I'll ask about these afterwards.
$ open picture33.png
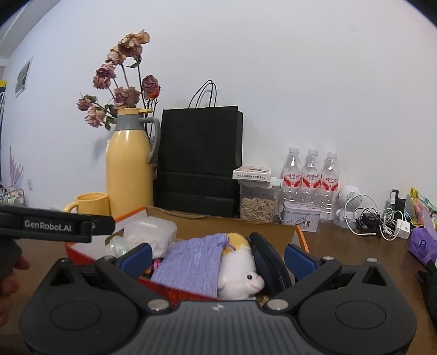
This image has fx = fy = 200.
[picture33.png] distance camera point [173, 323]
47 mm
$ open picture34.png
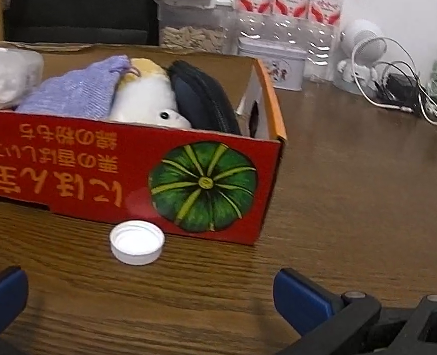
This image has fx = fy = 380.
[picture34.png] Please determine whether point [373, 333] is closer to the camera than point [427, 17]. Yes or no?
yes
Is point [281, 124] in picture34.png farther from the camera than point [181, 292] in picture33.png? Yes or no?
yes
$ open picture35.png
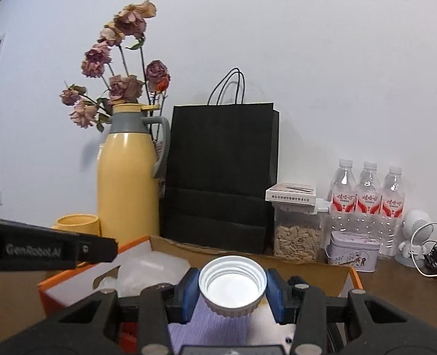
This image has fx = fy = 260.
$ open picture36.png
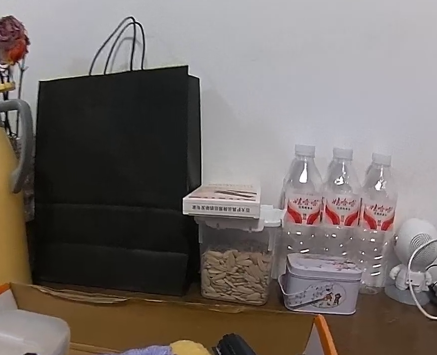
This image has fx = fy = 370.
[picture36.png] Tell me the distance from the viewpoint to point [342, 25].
578 mm
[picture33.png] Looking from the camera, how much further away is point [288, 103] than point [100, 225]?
434 mm
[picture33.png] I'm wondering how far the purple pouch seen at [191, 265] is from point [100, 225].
153 mm
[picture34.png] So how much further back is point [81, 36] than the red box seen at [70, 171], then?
350 mm
